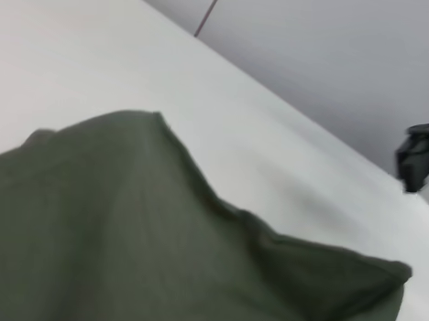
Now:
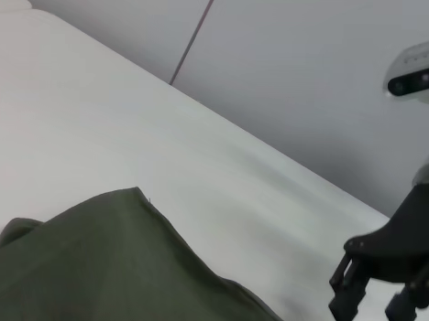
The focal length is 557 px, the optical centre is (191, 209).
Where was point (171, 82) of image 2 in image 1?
[196, 35]
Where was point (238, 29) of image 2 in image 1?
out of view
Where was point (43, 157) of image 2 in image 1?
[67, 83]
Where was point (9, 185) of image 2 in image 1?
[33, 102]
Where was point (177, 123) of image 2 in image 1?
[199, 71]
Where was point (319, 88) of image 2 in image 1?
[345, 49]
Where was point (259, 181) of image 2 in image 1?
[277, 134]
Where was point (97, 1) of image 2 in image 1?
out of view
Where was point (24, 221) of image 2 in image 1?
[47, 131]
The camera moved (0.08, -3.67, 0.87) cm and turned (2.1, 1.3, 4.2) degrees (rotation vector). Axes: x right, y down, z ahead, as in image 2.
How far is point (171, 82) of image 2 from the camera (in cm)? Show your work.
Match in image 1: (196, 35)
Lens distortion: small
With the camera's turn undone = (196, 35) rotated by (-2.1, -1.3, -4.2) degrees = (172, 58)
Disparity in y = 58 − 82 = -24 px
Pixels from centre = 58 − 209 = -151 px
Depth = (focal length × move down − pixels from centre × move ahead) / disparity = (557 × (-3.67) − (-151) × 0.87) / (-24) = (-2044.19 − (-131.37)) / (-24) = -1912.82 / (-24) = 79.7 cm
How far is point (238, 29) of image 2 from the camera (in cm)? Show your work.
Match in image 1: out of view, so can't triangulate
Estimated depth ≈ 74.2 cm
